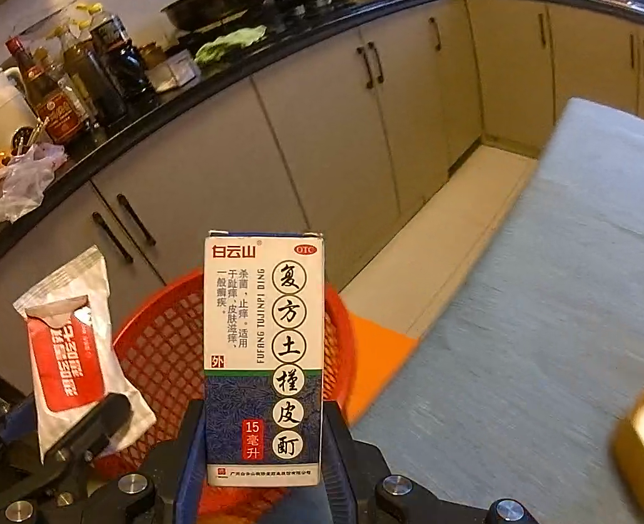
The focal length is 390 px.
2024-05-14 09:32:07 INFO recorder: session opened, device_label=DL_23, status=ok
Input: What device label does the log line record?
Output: DL_23
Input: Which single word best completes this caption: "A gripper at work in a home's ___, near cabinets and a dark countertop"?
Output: Kitchen
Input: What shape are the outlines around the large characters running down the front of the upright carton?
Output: Circles
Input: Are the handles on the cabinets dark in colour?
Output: Yes
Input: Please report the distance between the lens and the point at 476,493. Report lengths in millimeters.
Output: about 151 mm
